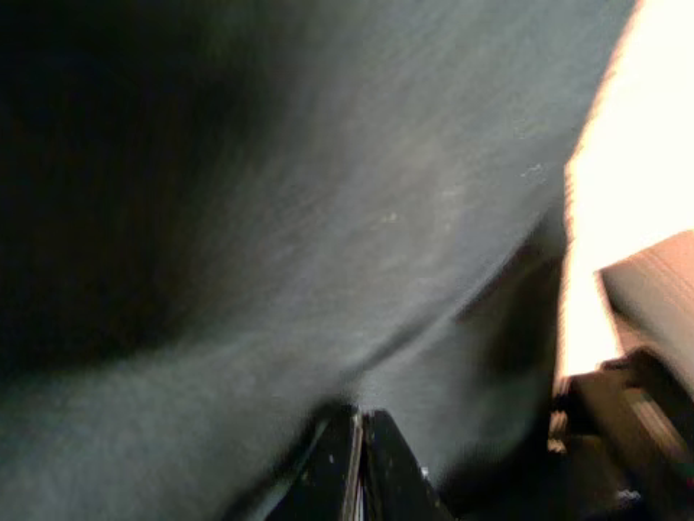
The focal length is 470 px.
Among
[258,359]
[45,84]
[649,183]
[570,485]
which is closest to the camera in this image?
[45,84]

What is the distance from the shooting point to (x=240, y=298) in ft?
0.280

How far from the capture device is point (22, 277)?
0.067 metres

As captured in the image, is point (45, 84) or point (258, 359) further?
point (258, 359)

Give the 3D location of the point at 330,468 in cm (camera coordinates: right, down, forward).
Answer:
(-0.2, 2.9, 6.7)

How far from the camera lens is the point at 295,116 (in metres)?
0.085

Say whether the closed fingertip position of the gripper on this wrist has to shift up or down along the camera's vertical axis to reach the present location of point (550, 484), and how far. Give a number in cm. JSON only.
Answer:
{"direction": "down", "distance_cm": 2.5}

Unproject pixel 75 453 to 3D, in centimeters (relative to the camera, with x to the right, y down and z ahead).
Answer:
(-4.0, 2.9, 7.0)

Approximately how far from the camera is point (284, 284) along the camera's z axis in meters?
0.089

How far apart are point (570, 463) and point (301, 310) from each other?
0.087 metres

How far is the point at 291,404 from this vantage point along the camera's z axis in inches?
3.59

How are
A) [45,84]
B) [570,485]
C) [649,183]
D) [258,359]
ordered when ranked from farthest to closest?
[649,183] → [570,485] → [258,359] → [45,84]

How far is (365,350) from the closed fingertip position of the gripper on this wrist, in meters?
0.016

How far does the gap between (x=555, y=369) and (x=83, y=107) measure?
13.4 cm

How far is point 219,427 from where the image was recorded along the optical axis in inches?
3.26

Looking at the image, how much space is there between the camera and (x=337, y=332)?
9.7 centimetres

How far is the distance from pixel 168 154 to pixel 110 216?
0.013m

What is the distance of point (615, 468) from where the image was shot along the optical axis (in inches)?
4.62

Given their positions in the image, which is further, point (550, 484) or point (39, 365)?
point (550, 484)

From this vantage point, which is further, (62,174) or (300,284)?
(300,284)

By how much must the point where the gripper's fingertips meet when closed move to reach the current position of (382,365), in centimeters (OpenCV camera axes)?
(0.5, -1.0, 1.1)

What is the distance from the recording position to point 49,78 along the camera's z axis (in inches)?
2.58

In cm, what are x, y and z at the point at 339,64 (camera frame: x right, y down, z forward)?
(-0.1, -3.6, 8.7)

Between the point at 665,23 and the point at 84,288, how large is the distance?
27.9 centimetres

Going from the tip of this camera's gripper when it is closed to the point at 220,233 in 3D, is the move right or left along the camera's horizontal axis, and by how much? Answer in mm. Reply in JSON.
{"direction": "left", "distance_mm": 24}

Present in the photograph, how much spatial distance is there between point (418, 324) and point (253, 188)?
5.0 cm

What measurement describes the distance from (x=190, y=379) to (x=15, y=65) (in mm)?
52
